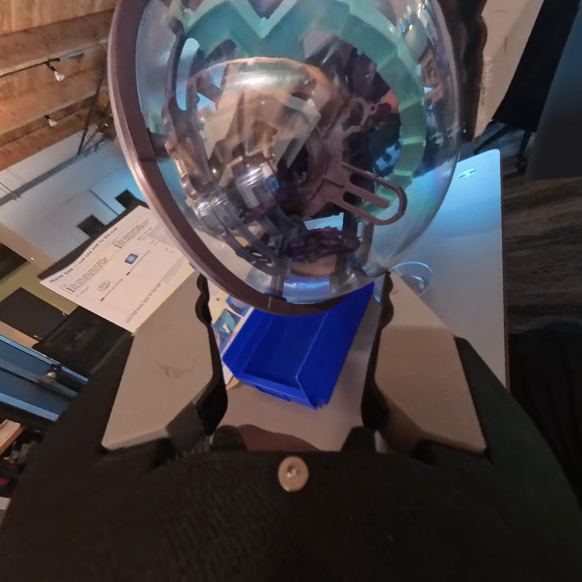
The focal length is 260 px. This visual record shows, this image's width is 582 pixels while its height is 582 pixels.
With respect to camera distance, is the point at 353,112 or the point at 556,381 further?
the point at 556,381

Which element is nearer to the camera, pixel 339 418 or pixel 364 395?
pixel 364 395

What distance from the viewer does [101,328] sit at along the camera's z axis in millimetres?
2038

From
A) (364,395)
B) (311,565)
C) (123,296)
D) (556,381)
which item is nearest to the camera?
(311,565)

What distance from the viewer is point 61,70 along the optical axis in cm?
424.4

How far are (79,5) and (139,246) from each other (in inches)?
208.49

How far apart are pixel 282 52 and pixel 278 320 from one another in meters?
0.55

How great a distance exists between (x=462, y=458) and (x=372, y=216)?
8.0 cm

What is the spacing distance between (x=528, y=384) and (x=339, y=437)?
0.32m

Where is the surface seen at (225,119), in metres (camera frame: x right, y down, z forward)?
(-0.020, -0.054, 0.083)

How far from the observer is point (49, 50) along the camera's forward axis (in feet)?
11.20

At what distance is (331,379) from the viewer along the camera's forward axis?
0.42 meters

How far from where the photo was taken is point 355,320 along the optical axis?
1.579ft

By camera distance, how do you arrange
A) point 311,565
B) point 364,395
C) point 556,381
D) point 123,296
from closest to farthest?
point 311,565
point 364,395
point 556,381
point 123,296

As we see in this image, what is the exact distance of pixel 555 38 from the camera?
0.18 meters

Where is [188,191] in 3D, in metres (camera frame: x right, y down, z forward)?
(-0.034, -0.033, 0.087)

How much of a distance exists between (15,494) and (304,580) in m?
0.06

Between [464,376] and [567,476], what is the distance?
46.5 centimetres

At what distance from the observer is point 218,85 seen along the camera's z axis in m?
0.08

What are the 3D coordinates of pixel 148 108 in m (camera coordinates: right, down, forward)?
(-0.043, -0.055, 0.081)

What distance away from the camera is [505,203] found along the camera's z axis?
4.965 feet

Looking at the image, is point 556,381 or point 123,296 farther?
point 123,296

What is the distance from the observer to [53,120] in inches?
195.34
